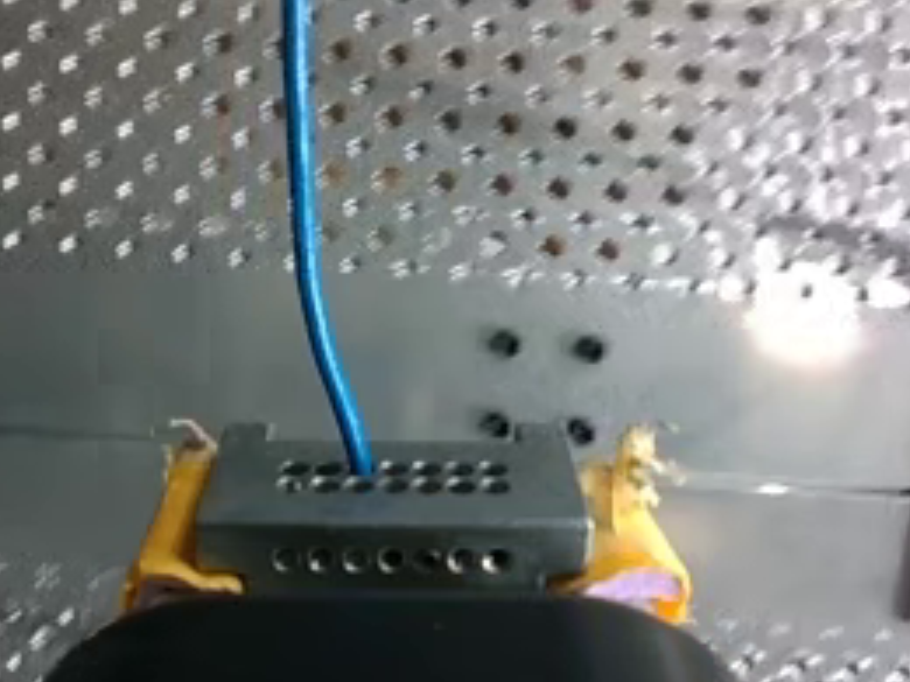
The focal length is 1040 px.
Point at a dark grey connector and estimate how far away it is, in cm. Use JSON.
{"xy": [386, 494], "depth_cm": 11.4}
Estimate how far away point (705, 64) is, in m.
0.355
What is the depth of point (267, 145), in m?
0.364
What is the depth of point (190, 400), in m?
0.384
